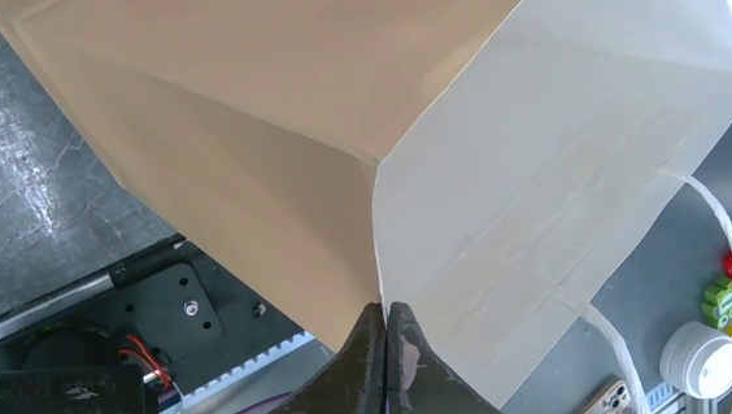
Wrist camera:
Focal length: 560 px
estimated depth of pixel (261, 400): 0.47 metres
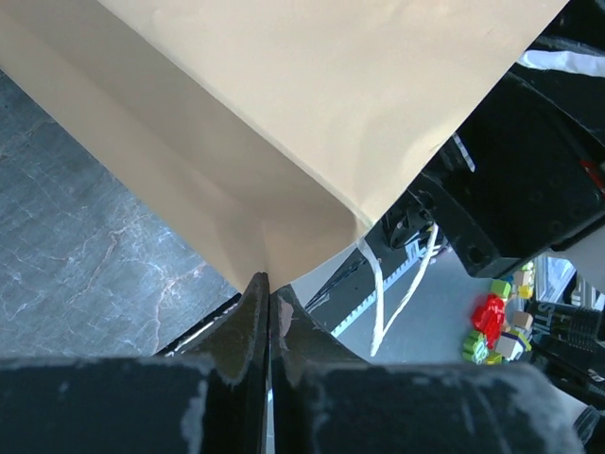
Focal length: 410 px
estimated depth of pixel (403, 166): 0.11 metres
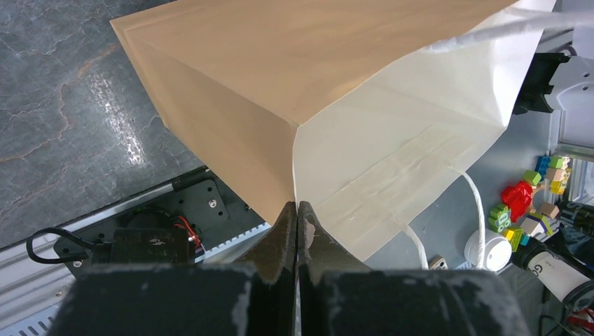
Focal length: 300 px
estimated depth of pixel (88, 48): 0.32 metres
